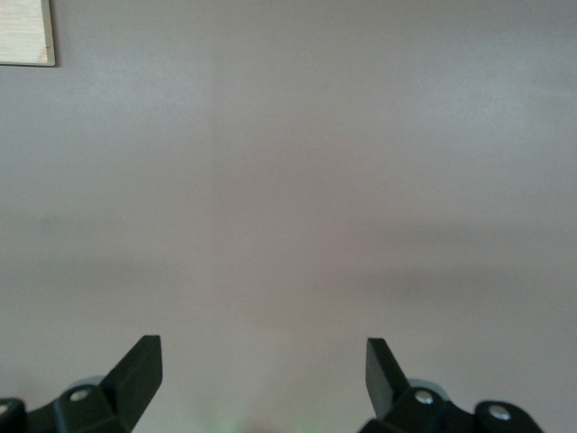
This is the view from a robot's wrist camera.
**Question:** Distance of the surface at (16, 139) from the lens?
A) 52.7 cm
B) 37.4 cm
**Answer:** A

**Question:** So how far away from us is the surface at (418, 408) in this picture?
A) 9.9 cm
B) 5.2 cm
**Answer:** A

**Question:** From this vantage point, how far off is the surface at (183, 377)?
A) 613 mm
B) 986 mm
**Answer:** A

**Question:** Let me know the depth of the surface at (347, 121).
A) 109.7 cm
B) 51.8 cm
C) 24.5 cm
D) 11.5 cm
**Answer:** B

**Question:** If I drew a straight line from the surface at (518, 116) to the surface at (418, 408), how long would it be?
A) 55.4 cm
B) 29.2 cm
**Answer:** A

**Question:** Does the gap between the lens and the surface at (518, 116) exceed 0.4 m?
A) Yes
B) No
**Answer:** A

